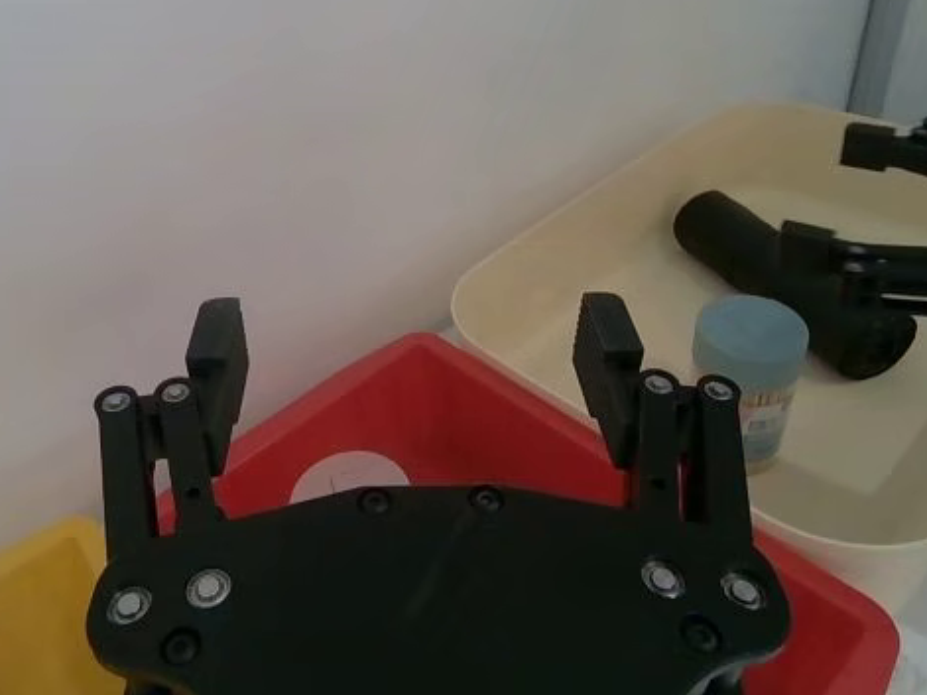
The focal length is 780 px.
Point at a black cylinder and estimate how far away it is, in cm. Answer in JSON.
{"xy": [857, 341], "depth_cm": 42.3}
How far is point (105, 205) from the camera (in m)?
0.344
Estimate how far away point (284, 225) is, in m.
0.417
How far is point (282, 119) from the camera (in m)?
0.387
